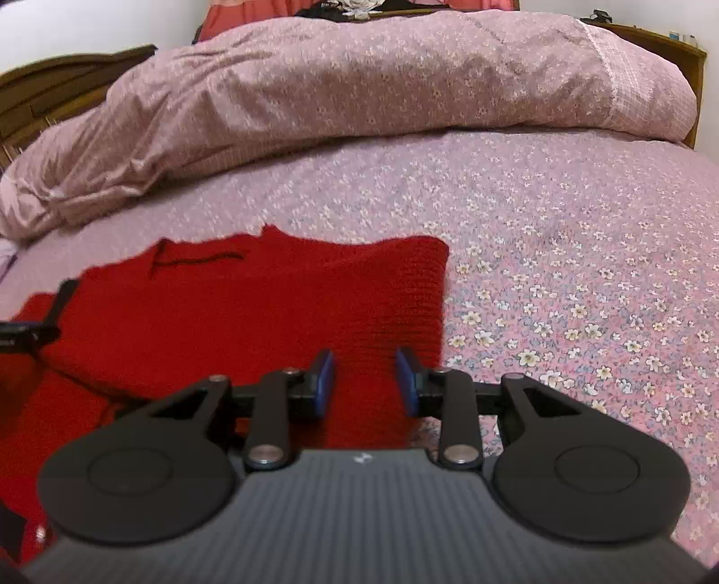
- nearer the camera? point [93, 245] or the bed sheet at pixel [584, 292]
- the bed sheet at pixel [584, 292]
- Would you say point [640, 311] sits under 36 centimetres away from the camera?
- yes
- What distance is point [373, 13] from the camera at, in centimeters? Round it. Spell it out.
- one hundred sixty-five centimetres
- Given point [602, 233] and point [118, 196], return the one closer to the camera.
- point [602, 233]
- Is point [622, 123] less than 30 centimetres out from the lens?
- no
